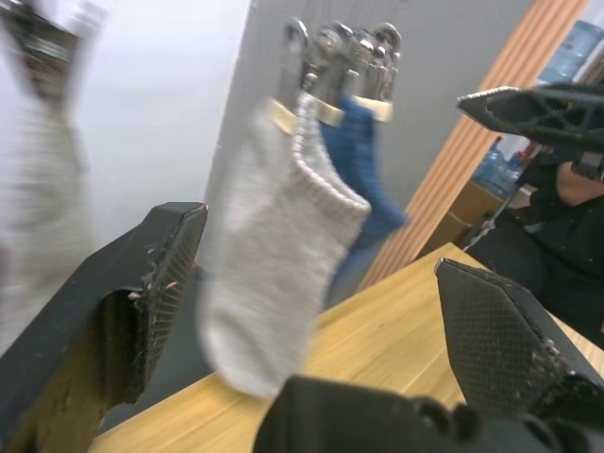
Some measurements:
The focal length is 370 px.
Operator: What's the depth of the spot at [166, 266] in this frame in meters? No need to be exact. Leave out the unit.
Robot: 0.07
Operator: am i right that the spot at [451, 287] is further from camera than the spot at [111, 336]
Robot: yes
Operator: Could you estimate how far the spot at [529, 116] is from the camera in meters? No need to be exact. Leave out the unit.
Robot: 0.18
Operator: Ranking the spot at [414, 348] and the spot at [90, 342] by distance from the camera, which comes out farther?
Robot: spot at [414, 348]
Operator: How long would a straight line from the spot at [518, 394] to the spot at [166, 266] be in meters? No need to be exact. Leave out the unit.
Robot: 0.07
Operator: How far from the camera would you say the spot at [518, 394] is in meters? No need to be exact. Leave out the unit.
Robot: 0.07
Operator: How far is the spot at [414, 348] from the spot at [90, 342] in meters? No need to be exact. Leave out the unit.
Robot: 0.34
